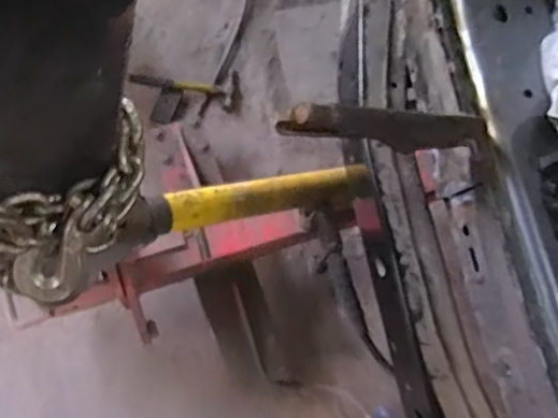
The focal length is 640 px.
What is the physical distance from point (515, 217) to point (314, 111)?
0.225m

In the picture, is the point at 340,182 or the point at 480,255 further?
the point at 340,182

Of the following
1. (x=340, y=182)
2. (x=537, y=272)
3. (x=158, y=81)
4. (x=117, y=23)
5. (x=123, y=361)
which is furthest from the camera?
(x=158, y=81)

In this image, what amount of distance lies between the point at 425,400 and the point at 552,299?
0.597 feet

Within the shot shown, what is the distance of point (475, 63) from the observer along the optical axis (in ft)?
2.052

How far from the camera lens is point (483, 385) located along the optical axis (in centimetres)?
64.2

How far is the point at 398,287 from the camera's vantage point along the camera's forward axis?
2.219 ft

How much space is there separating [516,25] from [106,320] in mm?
955

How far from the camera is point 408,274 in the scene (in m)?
0.668

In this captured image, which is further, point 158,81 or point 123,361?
point 158,81

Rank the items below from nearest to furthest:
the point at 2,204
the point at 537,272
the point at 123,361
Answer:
the point at 2,204 < the point at 537,272 < the point at 123,361

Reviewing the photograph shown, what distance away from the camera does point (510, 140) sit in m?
0.602

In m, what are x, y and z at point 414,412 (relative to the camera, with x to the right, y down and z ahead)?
(0.139, 0.214, 0.703)

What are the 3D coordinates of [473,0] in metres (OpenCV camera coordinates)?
(0.184, -0.201, 0.641)

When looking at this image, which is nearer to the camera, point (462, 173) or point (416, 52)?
point (462, 173)

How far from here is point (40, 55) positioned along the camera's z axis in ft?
1.073

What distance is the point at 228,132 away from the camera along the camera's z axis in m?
1.452

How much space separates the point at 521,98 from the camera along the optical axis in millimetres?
616

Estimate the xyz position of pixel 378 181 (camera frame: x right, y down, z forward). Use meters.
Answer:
(0.102, -0.030, 0.687)

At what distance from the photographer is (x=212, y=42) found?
1497mm

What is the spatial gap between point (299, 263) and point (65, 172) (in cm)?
87.1

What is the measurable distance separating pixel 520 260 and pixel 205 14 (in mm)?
1152

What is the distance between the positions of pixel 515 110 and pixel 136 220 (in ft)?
1.507
